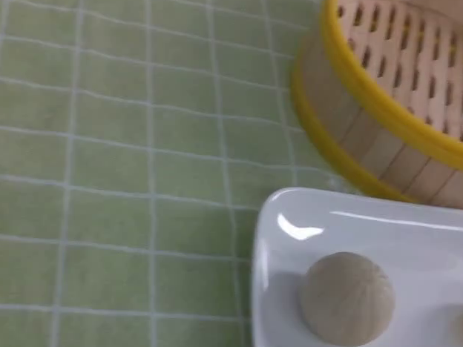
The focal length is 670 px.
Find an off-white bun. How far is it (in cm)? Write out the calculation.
Position in the image: (348, 300)
Edges: (304, 279), (389, 321)
Span in pixels = √((389 − 304)² + (321 − 279)²) = 95 px
True span ≈ 4.9 cm
Depth = focal length × true span / span in pixels = 670 × 4.9 / 95 = 34.6 cm
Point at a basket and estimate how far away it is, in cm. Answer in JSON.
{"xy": [447, 104], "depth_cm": 49.6}
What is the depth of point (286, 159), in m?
0.449
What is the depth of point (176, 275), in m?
0.369
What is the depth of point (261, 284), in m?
0.365
